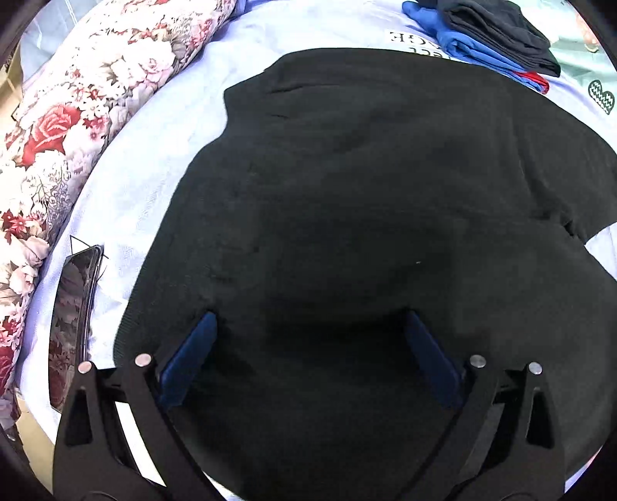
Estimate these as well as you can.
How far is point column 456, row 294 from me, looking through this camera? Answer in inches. 4.0in
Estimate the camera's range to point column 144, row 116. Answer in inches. 7.8in
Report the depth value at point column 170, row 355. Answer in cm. 7.1cm
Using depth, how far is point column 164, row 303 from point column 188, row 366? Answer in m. 0.046m
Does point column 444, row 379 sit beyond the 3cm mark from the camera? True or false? true
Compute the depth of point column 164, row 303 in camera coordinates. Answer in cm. 10.8cm
